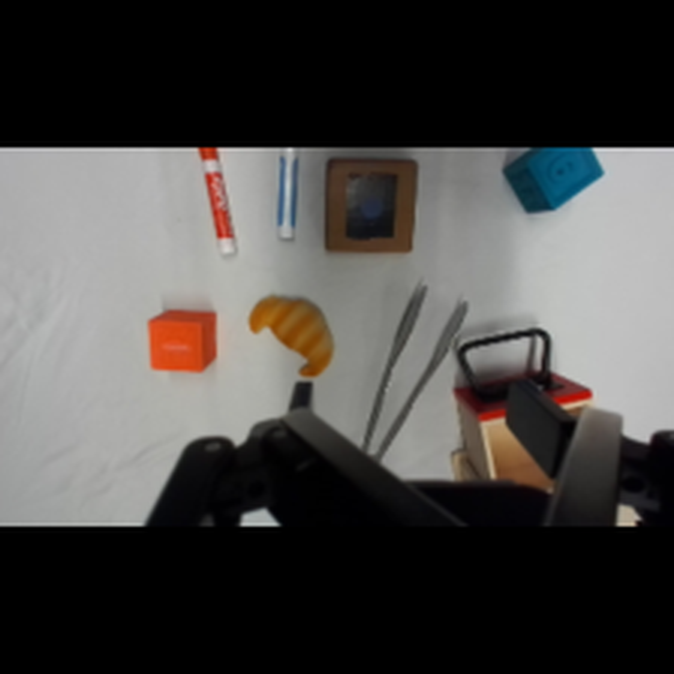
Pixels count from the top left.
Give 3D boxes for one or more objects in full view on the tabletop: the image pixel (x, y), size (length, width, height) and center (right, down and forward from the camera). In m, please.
orange cube: [185, 341]; [0.062, 0.060, 0.050]; [-0.168, 0.002, 0.412] m
toy croissant: [296, 323]; [0.108, 0.070, 0.023]; [-0.045, -0.006, 0.426] m

